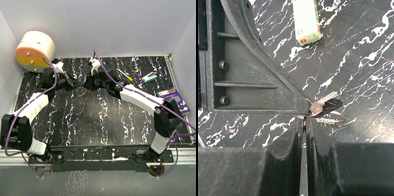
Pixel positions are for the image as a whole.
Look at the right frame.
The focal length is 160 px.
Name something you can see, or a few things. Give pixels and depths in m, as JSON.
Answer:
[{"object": "black-headed key", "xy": [331, 104], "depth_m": 0.166}]

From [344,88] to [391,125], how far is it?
116 mm

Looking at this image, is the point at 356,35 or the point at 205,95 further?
the point at 356,35

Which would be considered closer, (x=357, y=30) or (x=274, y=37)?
(x=357, y=30)

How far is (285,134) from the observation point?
101mm

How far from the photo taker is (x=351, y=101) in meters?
0.32

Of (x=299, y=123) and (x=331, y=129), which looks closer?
(x=299, y=123)

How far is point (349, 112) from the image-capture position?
0.32m

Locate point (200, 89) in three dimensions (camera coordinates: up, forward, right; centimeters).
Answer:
(0.6, 13.7, -7.8)

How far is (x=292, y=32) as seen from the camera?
0.43 meters

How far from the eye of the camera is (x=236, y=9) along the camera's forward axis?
128 mm

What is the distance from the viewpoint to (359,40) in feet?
1.13

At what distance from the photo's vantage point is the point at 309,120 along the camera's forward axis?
136 millimetres

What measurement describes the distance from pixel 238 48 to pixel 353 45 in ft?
0.94

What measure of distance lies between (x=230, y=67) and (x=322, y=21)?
1.090 ft

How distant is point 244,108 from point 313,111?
62 millimetres

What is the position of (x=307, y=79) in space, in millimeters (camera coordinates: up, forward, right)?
(43, 379, 28)

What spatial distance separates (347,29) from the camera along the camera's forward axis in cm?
36.4
